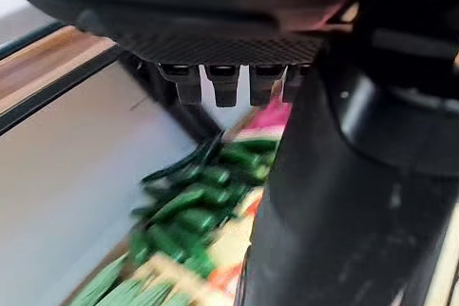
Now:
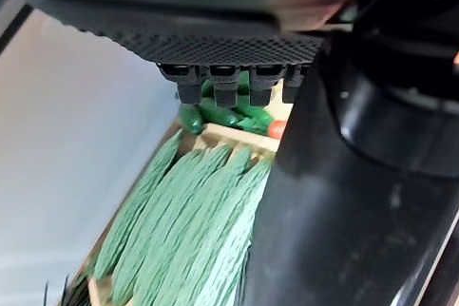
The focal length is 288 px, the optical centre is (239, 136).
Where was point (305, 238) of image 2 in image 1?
on the gripper
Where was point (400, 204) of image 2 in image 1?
on the gripper
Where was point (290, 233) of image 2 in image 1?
on the gripper
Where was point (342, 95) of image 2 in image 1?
on the gripper
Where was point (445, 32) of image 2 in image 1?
on the gripper
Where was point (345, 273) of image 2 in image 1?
on the gripper
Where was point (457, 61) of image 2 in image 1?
on the gripper
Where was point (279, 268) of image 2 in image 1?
on the gripper
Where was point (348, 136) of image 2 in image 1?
on the gripper
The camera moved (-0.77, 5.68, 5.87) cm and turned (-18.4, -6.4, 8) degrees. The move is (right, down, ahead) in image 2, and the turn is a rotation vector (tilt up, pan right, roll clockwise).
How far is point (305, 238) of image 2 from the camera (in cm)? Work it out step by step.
Same point in image 1: it moves with the camera, so can't triangulate
Depth ≈ 6.1 cm
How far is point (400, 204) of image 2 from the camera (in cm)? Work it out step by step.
Same point in image 1: it moves with the camera, so can't triangulate
Depth ≈ 5.1 cm
